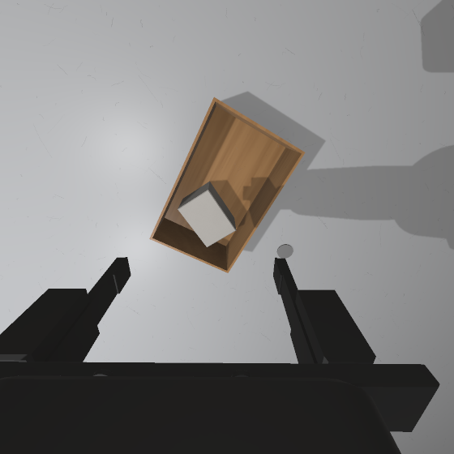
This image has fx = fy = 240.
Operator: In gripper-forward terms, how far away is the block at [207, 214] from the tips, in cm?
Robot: 10.2
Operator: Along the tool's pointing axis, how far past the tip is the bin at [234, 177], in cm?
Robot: 13.8
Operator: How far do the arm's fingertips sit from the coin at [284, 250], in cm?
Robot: 17.8
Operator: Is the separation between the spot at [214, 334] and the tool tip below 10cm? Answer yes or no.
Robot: No
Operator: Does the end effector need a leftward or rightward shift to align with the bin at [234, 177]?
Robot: right
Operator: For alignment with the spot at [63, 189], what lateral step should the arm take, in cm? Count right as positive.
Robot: -15.8
